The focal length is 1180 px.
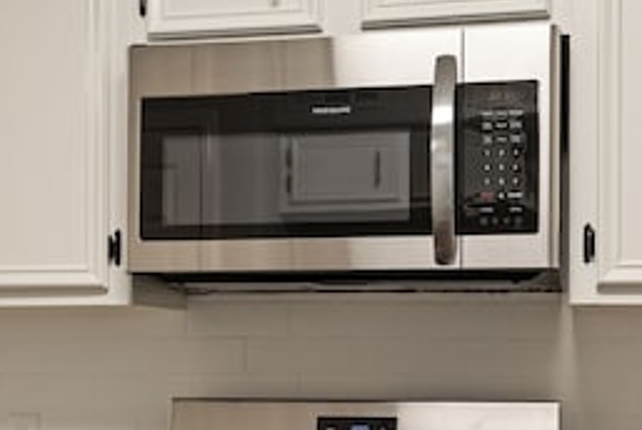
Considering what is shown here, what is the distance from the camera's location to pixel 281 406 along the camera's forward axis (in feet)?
7.73

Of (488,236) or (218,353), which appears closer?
(488,236)

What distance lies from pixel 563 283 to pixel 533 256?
8.1 inches

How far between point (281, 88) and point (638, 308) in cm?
79

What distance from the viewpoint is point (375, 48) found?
2.11 meters

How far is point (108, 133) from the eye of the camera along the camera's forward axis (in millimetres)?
2241

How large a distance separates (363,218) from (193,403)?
60 centimetres

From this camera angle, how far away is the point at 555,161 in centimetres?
202

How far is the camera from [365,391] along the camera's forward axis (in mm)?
2401

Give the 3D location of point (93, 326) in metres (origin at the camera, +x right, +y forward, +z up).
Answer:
(-0.49, 2.56, -0.24)

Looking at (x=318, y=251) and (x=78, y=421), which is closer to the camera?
(x=318, y=251)

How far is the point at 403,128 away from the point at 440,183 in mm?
138

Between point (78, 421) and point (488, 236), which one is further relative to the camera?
point (78, 421)

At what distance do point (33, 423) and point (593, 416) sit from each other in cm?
120

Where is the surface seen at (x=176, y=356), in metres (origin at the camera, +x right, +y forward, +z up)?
(-0.31, 2.51, -0.30)

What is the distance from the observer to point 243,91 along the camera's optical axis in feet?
7.12

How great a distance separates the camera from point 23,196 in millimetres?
2271

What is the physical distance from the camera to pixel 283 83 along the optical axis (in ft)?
7.05

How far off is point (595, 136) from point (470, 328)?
1.69ft

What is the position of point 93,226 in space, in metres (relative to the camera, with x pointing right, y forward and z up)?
(-0.43, 2.23, -0.02)

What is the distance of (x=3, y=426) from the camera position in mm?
2587
